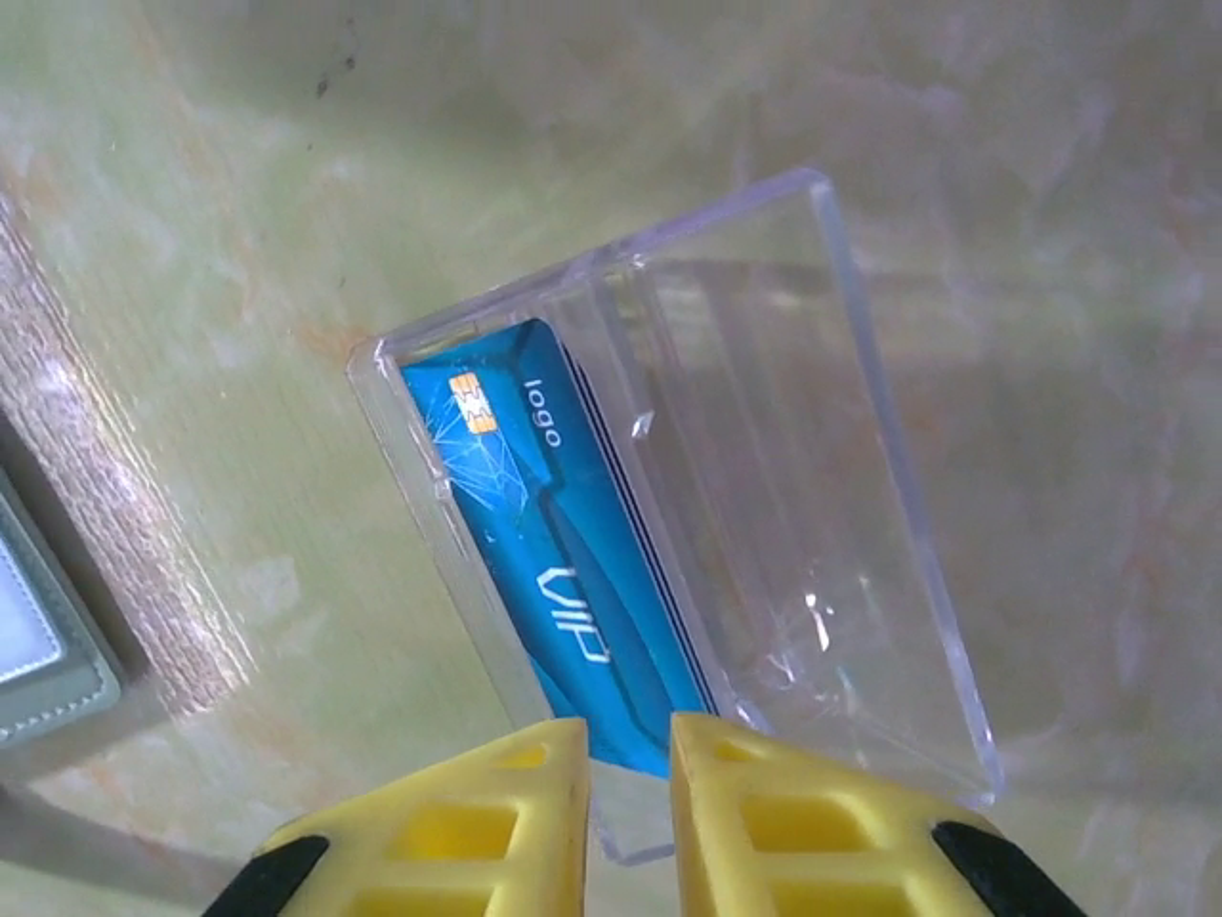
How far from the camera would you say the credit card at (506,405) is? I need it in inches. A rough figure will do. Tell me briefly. From the viewpoint of this photo, the credit card at (506,405) is 5 in away.
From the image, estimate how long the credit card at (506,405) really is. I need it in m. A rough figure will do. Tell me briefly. Tip to tip, the credit card at (506,405) measures about 0.08 m.
